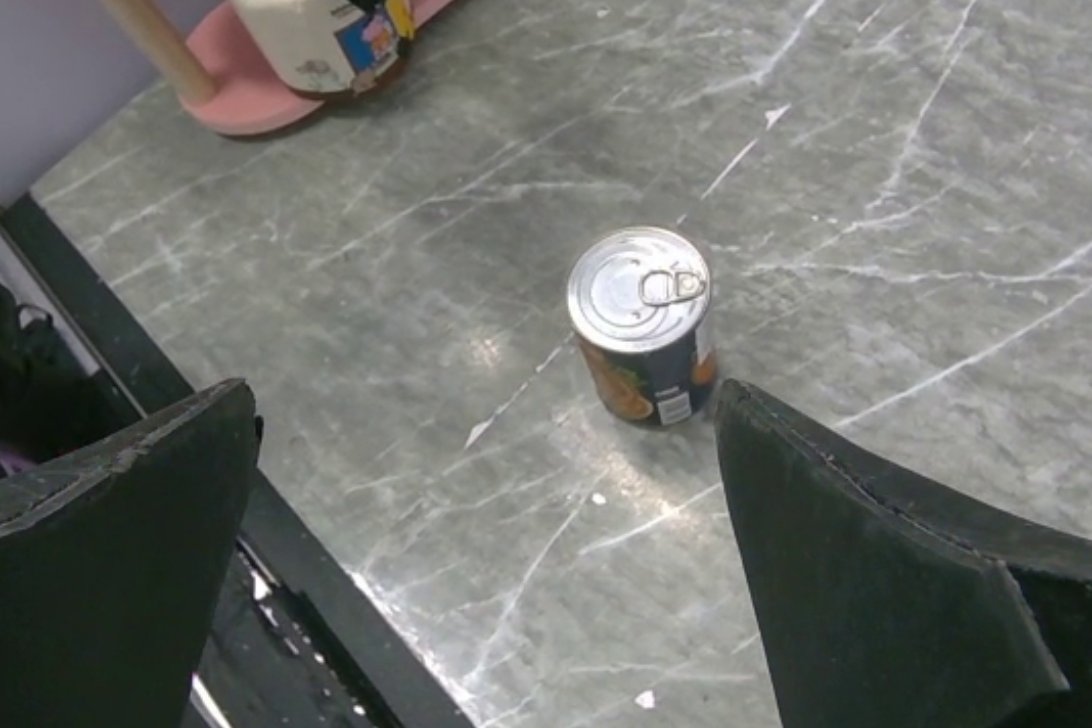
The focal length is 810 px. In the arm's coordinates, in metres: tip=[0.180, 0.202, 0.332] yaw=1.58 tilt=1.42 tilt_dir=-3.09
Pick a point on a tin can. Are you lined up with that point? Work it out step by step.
Tin can: pixel (641, 285)
Spot straight below the gripper: (671, 646)
Error right in the image ≈ 0.010 m, ignoring height (the point only appears left of the landing spot because of the viewpoint)
Error up in the image ≈ 0.153 m
Image right, in the arm's axes = (cos(yaw), sin(yaw)) = (cos(1.58), sin(1.58)) = (-0.009, 1.000)
Image up, in the arm's axes = (-sin(yaw), cos(yaw)) = (-1.000, -0.009)
Move = error right × image right + error up × image up = 0.010 × (-0.009, 1.000) + 0.153 × (-1.000, -0.009) = (-0.153, 0.009) m
New position = tip + move = (0.180, 0.202) + (-0.153, 0.009) = (0.027, 0.211) m
Distance to move = √((-0.153)² + 0.009²) = 0.153 m
Lined up (within 0.02 m)? 0.153 ≥ 0.02, so no
